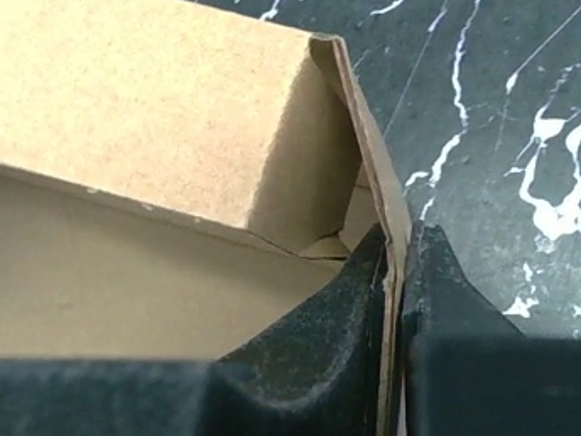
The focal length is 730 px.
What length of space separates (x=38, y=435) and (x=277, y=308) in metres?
0.208

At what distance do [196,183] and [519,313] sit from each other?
0.467 ft

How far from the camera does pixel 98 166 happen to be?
4.63 inches

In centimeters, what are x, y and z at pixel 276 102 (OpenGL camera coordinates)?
(-0.2, 1.8, -11.4)

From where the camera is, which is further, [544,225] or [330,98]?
[544,225]

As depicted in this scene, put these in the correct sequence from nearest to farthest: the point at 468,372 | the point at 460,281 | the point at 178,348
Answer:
1. the point at 468,372
2. the point at 460,281
3. the point at 178,348

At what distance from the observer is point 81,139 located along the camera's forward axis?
11.9cm

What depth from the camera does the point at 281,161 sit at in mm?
118

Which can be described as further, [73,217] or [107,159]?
[73,217]

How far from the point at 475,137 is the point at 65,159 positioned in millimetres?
149

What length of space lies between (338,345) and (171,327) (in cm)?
17.0

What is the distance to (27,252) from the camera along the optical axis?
0.855ft

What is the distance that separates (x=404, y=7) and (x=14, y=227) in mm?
148

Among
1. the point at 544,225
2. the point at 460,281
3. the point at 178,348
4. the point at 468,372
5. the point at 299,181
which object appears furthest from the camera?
the point at 178,348

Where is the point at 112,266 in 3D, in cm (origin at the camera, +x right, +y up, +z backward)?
(-5.6, -1.5, -25.4)

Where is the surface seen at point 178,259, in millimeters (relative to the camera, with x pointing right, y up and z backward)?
(-35, -13, -249)

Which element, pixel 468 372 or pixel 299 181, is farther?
pixel 299 181

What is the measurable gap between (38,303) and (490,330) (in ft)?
0.658

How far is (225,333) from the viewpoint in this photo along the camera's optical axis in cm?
24.4

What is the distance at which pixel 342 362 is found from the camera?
0.254 feet

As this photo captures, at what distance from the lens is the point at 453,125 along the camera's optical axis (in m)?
0.236

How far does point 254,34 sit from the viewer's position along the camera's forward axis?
11.5 centimetres

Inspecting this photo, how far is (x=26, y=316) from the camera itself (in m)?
0.259
